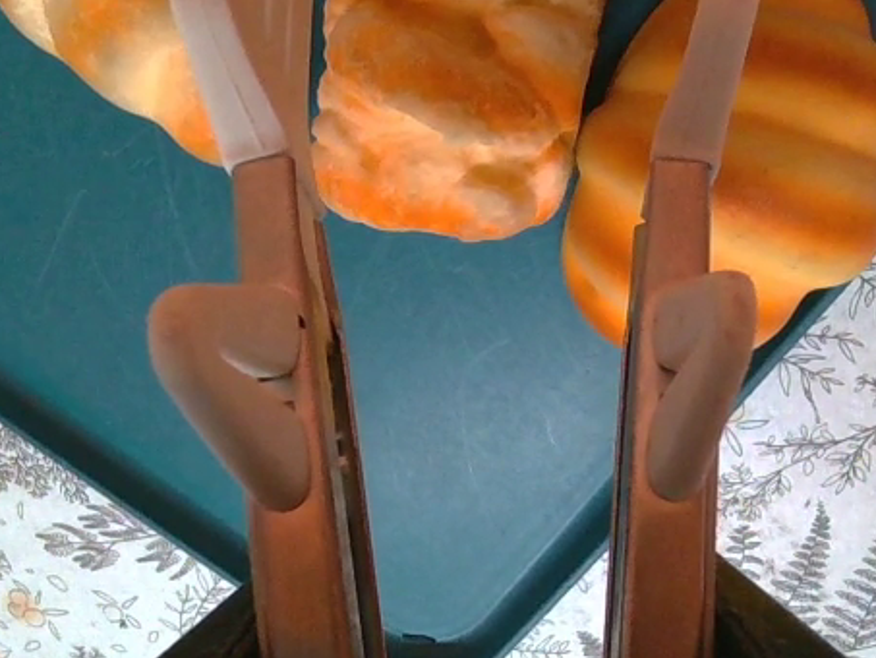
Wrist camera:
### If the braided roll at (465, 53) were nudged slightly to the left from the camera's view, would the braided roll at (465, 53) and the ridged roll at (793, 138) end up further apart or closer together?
further apart

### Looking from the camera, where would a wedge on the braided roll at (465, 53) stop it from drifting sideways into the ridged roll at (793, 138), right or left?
right

